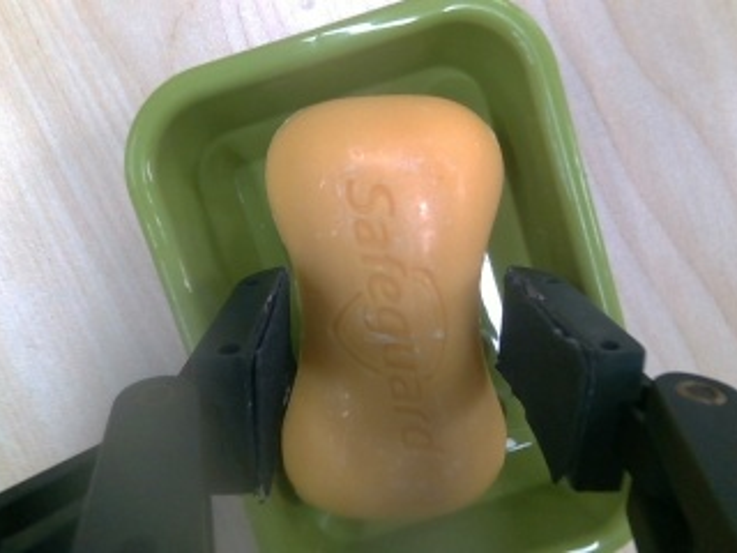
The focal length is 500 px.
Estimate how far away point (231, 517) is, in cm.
14.3
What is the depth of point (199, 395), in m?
0.069
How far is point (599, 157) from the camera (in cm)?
14.0
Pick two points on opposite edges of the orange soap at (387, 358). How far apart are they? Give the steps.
True span ≈ 7.3 cm
Edge pixels: (383, 97), (390, 516)
Span in pixels = √((390 − 383)² + (516 − 97)²) = 419 px
